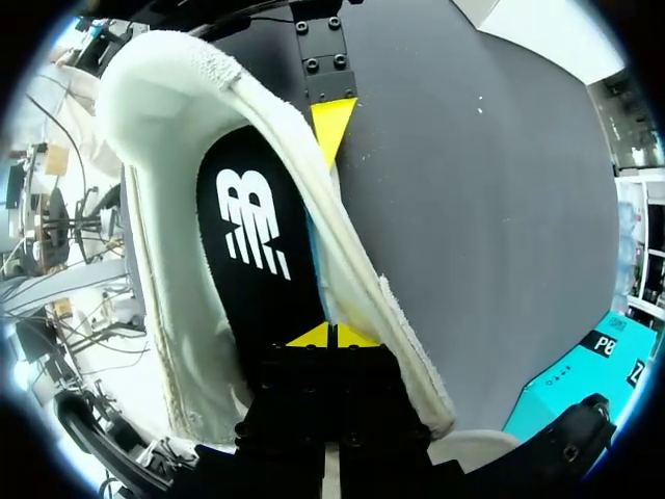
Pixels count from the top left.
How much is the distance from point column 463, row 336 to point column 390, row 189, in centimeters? 12.5 cm
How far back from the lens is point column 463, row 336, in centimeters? 13.9 cm
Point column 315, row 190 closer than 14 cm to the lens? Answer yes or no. yes
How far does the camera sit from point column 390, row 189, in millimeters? 132 mm
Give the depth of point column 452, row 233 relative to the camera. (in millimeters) 132 mm
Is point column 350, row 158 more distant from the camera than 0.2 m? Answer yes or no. no
